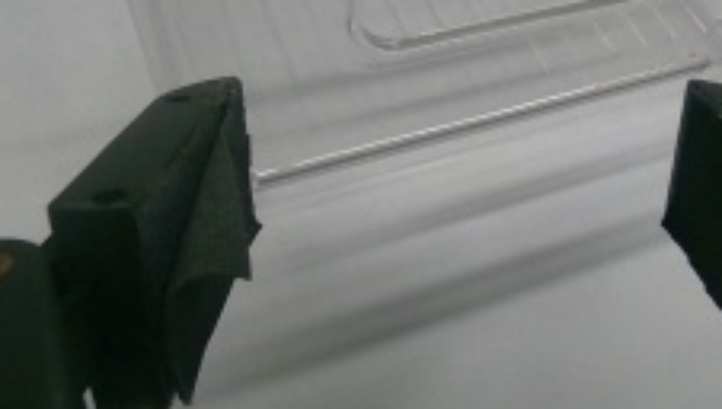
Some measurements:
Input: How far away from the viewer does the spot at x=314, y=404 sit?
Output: approx. 131mm
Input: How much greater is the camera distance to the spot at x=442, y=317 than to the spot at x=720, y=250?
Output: approx. 48mm
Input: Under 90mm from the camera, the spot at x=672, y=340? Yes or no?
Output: no
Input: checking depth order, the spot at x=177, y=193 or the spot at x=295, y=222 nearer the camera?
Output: the spot at x=177, y=193
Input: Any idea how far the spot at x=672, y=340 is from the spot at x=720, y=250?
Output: approx. 54mm
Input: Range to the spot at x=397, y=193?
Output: approx. 155mm
